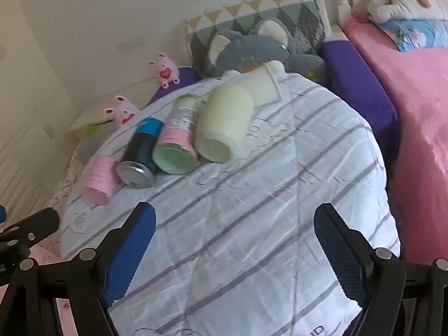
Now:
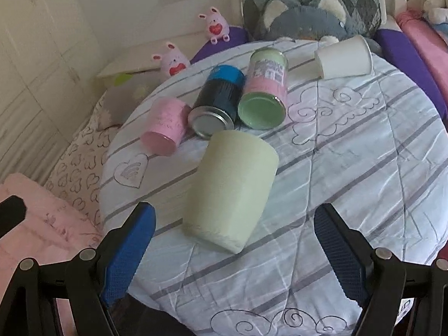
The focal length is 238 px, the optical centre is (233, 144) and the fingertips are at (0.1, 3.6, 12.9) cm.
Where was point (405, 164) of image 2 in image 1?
[306, 188]
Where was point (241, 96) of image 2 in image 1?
[154, 148]
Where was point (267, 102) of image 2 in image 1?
[174, 151]
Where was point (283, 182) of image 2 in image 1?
[185, 220]
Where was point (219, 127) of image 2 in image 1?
[140, 177]
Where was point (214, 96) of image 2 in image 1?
[136, 150]
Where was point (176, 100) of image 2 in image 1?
[107, 157]
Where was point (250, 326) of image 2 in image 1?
out of view
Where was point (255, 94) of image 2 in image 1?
[163, 145]
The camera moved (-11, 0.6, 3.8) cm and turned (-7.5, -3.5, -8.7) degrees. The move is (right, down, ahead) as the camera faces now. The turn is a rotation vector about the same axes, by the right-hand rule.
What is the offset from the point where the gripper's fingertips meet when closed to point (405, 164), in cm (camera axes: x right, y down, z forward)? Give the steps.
Match in image 1: (306, 188)
Lens distortion: too large to triangulate
Depth by eye ≈ 22.7 cm
Right of the camera ≈ 20.5 cm
Down from the camera ≈ 2.4 cm
From the fingertips = (right, down, depth) - fingertips = (20.5, 2.4, 22.7) - (0.1, 3.6, 12.9) = (20.4, -1.2, 9.8) cm
If I closed now, would that point be between the fingertips? no
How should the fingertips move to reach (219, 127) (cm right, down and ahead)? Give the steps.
Match in image 1: (140, 177)
Lens distortion: too large to triangulate
Depth by eye ≈ 31.2 cm
Right of the camera = (x - centre x) * depth / focal length = (219 - 233) * 31.2 / 238 = -1.8 cm
Down from the camera = (y - centre y) * depth / focal length = (127 - 144) * 31.2 / 238 = -2.2 cm
From the fingertips = (right, down, depth) - fingertips = (-1.8, -2.2, 31.2) - (0.1, 3.6, 12.9) = (-1.9, -5.8, 18.3) cm
If I closed now, would that point be between the fingertips? no
